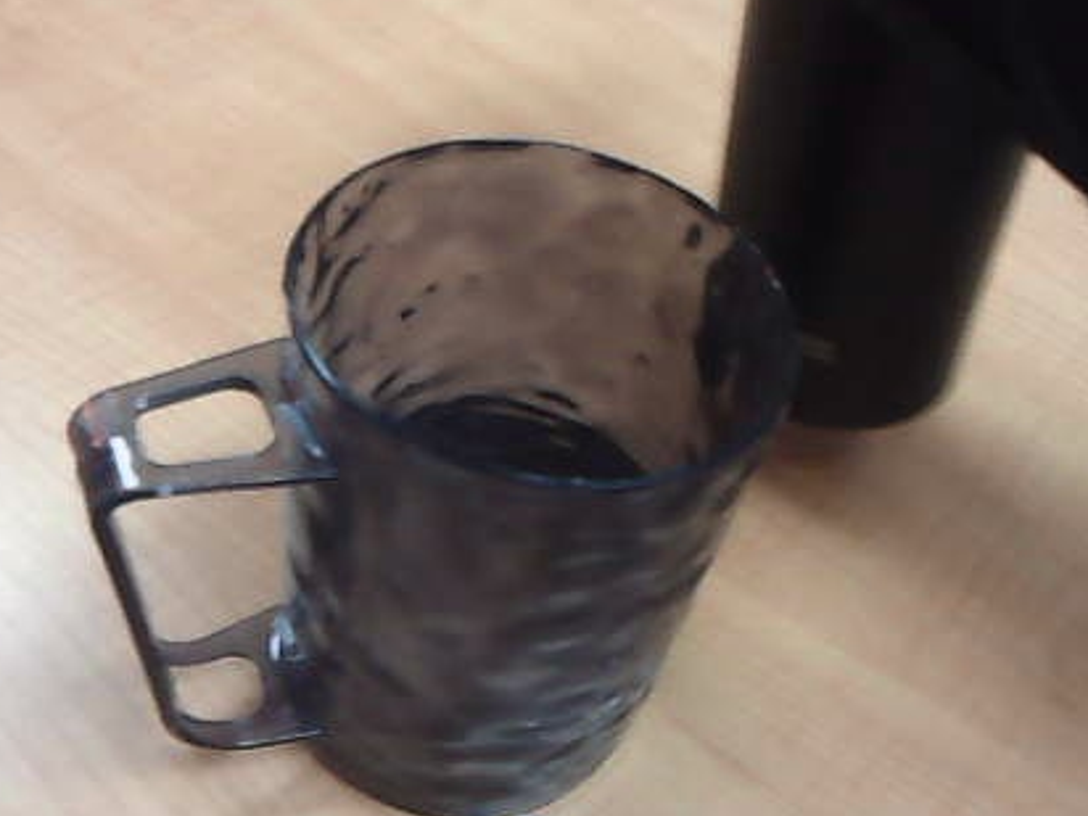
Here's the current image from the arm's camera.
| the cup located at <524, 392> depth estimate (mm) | 235 |
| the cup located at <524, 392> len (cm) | 12 |
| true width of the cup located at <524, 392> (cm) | 8 |
